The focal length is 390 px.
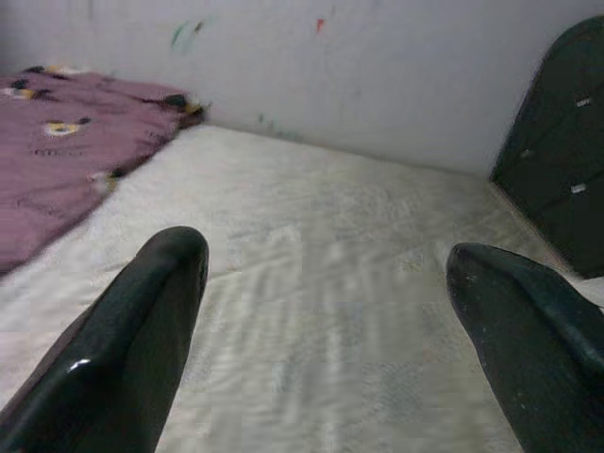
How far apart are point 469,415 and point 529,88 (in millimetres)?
1086

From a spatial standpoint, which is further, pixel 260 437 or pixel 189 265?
pixel 260 437

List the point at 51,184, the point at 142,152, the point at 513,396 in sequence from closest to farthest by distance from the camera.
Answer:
the point at 513,396
the point at 51,184
the point at 142,152

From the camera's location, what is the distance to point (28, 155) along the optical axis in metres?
0.891

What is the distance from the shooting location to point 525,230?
1063mm

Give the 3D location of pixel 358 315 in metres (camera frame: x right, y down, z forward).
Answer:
(0.092, 0.156, 0.665)

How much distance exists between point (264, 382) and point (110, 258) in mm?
362

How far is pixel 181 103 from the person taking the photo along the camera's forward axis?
1240 millimetres

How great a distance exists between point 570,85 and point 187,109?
1.117 metres

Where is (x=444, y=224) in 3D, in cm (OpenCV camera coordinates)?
(36.8, -0.3, 101.8)

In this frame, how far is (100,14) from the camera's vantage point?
1245 mm

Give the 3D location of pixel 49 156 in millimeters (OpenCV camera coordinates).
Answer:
(-601, -163, 906)

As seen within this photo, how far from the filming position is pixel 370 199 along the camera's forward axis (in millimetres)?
1071

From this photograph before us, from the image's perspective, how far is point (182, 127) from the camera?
126.8cm

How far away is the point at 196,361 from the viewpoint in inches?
20.76

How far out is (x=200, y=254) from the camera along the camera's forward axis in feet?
0.319

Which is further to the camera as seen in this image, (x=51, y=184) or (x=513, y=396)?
(x=51, y=184)

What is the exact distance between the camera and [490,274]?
84 millimetres

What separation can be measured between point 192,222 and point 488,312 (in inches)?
30.85

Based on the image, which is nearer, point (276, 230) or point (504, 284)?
point (504, 284)

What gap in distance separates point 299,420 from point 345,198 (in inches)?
26.04

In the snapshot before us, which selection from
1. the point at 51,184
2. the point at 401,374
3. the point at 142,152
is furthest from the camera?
the point at 142,152

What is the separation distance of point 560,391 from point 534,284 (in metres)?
0.019
